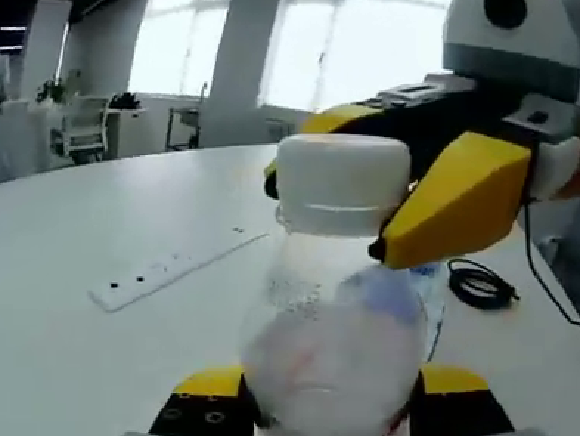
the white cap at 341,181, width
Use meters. That'd be about 0.032 meters.
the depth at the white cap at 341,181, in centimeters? The white cap at 341,181 sits about 7.0 centimeters away.
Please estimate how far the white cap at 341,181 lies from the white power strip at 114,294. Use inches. My estimate is 12.1 inches.
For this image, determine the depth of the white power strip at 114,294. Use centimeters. The depth is 25.9 centimeters.
